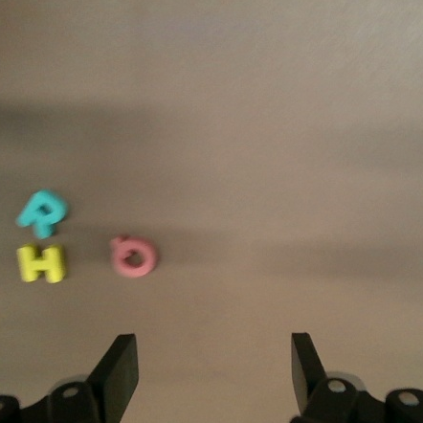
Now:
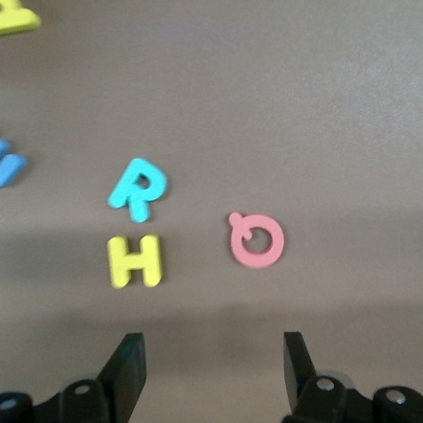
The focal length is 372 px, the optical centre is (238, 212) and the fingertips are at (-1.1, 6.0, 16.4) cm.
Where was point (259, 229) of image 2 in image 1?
[136, 250]
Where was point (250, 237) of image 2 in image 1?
[129, 255]
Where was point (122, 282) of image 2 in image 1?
[29, 279]
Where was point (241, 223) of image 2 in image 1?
[122, 245]
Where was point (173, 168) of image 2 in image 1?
[72, 198]
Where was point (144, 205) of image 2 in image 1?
[46, 226]
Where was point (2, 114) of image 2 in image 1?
out of view
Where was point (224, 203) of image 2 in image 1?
[111, 227]
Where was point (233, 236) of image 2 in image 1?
[116, 254]
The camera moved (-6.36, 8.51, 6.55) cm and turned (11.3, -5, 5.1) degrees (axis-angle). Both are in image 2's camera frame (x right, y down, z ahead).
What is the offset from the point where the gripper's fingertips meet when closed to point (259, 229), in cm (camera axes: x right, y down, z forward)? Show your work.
Same point in image 1: (136, 250)
Lens distortion: small
Corrected for the turn = (136, 250) rotated by (-11.3, 5, -5.1) degrees = (174, 333)
Parallax in y = 333 − 229 = 104 px
Pixels from centre = 333 − 212 = 121 px
Depth = (focal length × move down − pixels from centre × move ahead) ÷ parallax = (372 × 8.51 − 121 × 6.55) ÷ 104 = (3165.72 − 792.55) ÷ 104 = 2373.17 ÷ 104 = 22.8 cm
Right of the camera = (x − centre x) × depth ÷ focal length = (259 − 238) × 22.8 ÷ 372 = 1.3 cm
Down from the camera = (y − centre y) × depth ÷ focal length = (229 − 212) × 22.8 ÷ 372 = 1.0 cm
From the fingertips = (right, down, depth) − fingertips = (1.3, 1.0, 22.8) − (-1.1, 6.0, 16.4) = (2.4, -5.0, 6.4) cm
Between the fingers? no
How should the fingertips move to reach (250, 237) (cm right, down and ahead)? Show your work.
Same point in image 1: (129, 255)
Lens distortion: small
Corrected for the turn = (129, 255) rotated by (-11.3, 5, -5.1) degrees = (167, 339)
Parallax in y = 339 − 237 = 102 px
Pixels from centre = 339 − 212 = 127 px
Depth = (focal length × move down − pixels from centre × move ahead) ÷ parallax = (372 × 8.51 − 127 × 6.55) ÷ 102 = (3165.72 − 831.85) ÷ 102 = 2333.87 ÷ 102 = 22.9 cm
Right of the camera = (x − centre x) × depth ÷ focal length = (250 − 238) × 22.9 ÷ 372 = 0.7 cm
Down from the camera = (y − centre y) × depth ÷ focal length = (237 − 212) × 22.9 ÷ 372 = 1.5 cm
From the fingertips = (right, down, depth) − fingertips = (0.7, 1.5, 22.9) − (-1.1, 6.0, 16.4) = (1.8, -4.5, 6.5) cm
Between the fingers? no
